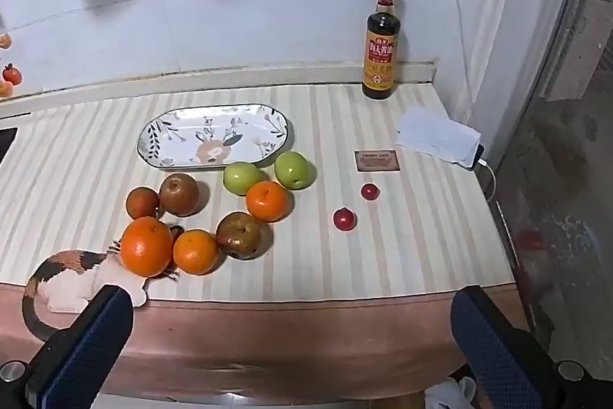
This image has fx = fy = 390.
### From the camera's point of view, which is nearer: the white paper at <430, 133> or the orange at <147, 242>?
orange

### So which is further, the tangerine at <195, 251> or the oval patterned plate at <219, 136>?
oval patterned plate

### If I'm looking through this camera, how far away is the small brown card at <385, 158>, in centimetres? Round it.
66

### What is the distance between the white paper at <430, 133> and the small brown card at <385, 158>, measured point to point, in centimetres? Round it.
10

